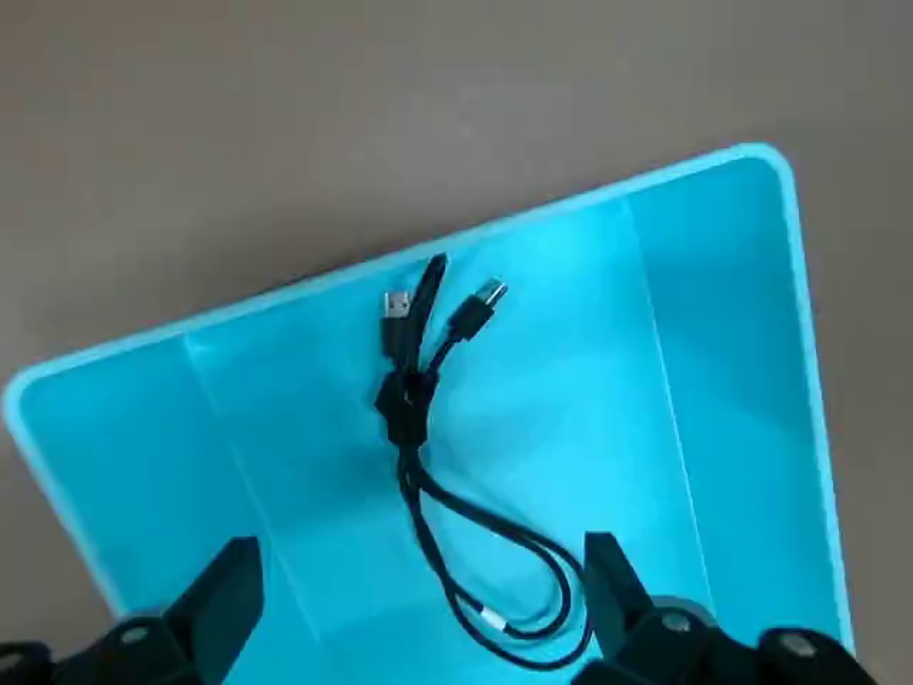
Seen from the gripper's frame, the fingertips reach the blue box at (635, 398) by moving 0.100 m to the right, 0.011 m up and 0.133 m forward.
